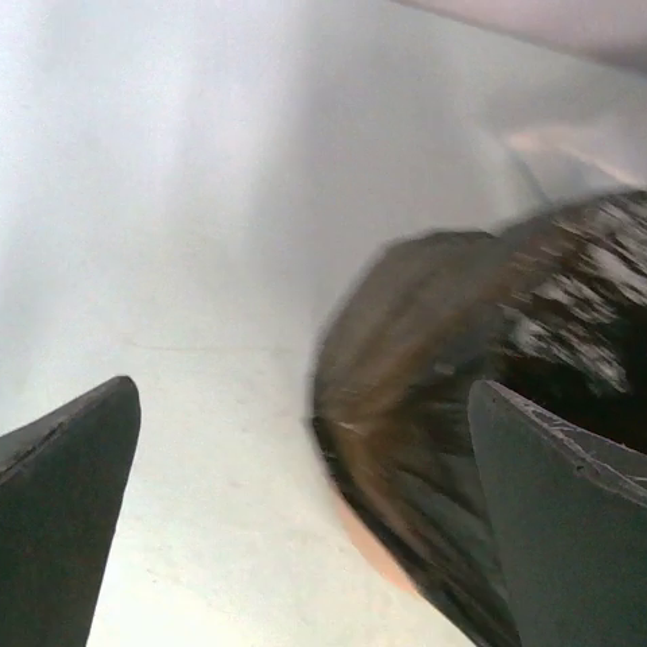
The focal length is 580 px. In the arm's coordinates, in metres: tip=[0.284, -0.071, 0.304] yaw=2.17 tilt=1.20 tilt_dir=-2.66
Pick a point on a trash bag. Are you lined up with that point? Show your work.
Trash bag: pixel (623, 306)
Spot straight below the gripper: (182, 465)
Gap right in the image ≈ 0.192 m
Gap up in the image ≈ 0.067 m
Image right, in the arm's axes = (cos(yaw), sin(yaw)) = (cos(2.17), sin(2.17)) = (-0.564, 0.826)
Image up, in the arm's axes = (-sin(yaw), cos(yaw)) = (-0.826, -0.564)
Move = gap right · image right + gap up · image up = 0.192 · (-0.564, 0.826) + 0.067 · (-0.826, -0.564) = (-0.164, 0.121) m
New position = tip + move = (0.284, -0.071) + (-0.164, 0.121) = (0.120, 0.050) m
Length of the move = √((-0.164)² + 0.121²) = 0.204 m
Lined up (within 0.02 m)? 0.204 ≥ 0.02, so no
